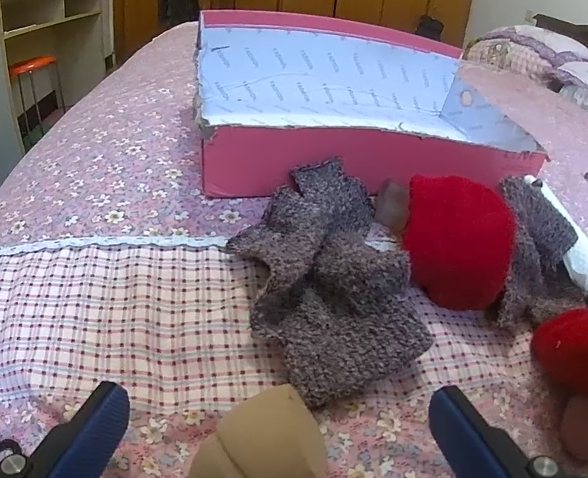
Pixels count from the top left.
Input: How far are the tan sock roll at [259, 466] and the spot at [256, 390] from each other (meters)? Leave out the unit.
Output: 0.043
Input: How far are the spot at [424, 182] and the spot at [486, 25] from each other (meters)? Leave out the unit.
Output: 3.046
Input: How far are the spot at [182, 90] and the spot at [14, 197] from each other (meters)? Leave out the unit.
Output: 0.211
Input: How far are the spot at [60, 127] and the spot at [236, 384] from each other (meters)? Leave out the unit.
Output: 0.331
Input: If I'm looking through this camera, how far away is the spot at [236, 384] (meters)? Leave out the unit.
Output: 0.143
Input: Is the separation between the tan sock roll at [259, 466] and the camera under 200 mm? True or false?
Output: true
